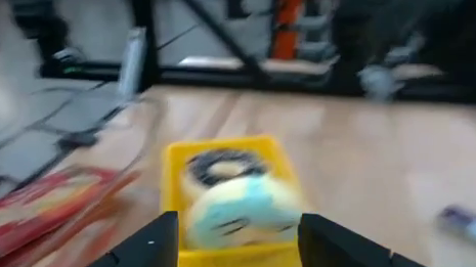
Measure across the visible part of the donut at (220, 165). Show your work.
Actual span ≈ 7.6 cm
Edges: (181, 183), (257, 154)
Apparent span = sqrt((257 - 181)^2 + (183 - 154)^2) = 81 px
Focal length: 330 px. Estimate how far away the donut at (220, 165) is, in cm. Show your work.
Depth = focal length * actual span / apparent span = 330 * 7.6 / 81 = 31.0 cm
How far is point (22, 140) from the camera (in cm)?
48.8
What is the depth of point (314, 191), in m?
0.349
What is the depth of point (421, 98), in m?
0.505
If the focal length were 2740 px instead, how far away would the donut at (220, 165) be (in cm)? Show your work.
Depth = focal length * actual span / apparent span = 2740 * 7.6 / 81 = 257.1 cm
